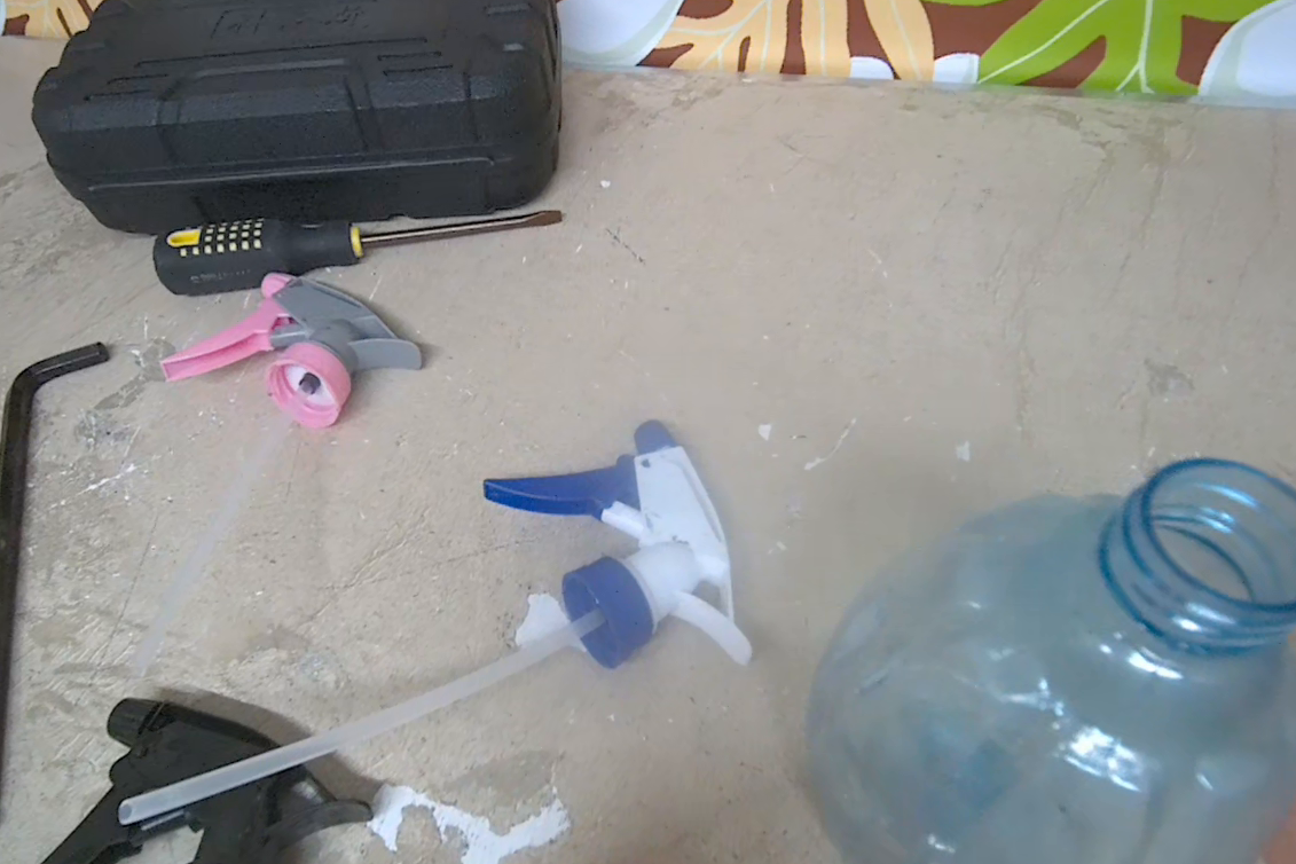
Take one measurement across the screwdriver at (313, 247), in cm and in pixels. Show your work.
Physical span ~ 19.0 cm
Endpoints: (155, 264), (560, 221)
Apparent span = sqrt((560 - 155)**2 + (264 - 221)**2) = 407 px
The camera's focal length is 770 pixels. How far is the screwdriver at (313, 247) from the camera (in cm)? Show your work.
Depth = focal length * physical span / apparent span = 770 * 19.0 / 407 = 35.9 cm
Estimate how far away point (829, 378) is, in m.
0.311
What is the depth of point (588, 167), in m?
0.402
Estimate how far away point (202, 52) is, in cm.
36.5
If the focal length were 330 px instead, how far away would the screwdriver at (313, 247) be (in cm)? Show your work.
Depth = focal length * physical span / apparent span = 330 * 19.0 / 407 = 15.4 cm
